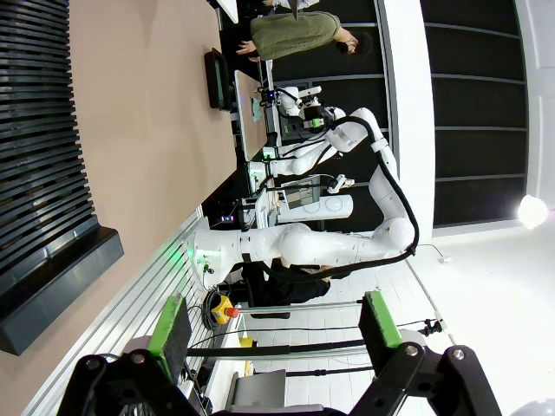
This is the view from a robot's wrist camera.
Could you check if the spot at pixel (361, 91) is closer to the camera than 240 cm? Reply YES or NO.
NO
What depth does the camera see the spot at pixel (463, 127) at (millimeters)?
About 4428 mm.
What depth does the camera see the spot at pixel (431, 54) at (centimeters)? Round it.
Somewhere near 407 cm.
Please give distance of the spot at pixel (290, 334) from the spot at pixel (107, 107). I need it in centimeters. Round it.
I'd say 334 cm.
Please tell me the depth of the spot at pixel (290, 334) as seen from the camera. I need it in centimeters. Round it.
Close to 332 cm.
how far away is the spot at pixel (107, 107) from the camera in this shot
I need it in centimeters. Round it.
36 cm from the camera.
